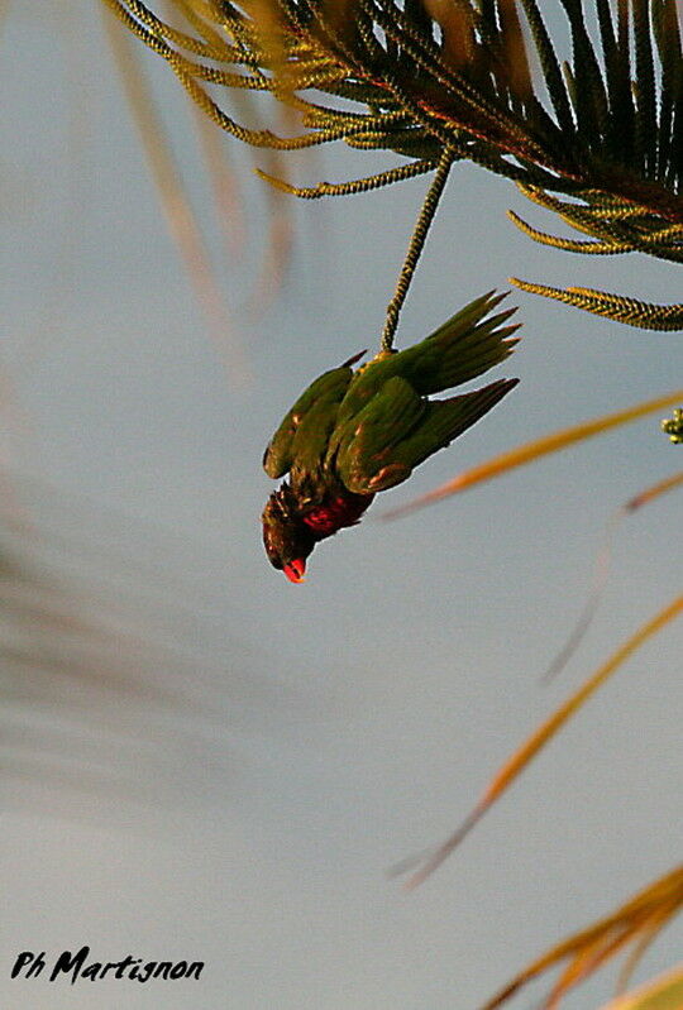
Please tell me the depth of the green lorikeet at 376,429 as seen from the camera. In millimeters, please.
Around 1251 millimeters
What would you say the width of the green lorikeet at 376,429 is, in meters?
Around 0.08 meters
